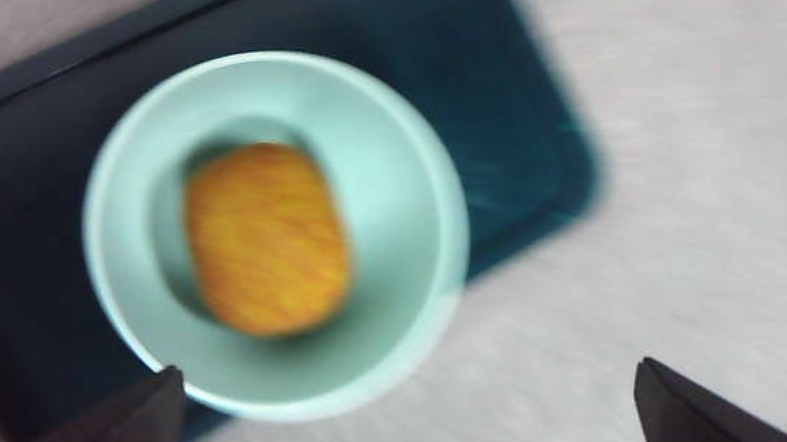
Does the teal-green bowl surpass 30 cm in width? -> No
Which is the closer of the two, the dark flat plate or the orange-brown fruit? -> The orange-brown fruit
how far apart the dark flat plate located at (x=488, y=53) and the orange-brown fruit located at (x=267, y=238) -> About 13.3 cm
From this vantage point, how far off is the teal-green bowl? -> About 23.2 cm
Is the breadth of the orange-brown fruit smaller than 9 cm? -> Yes
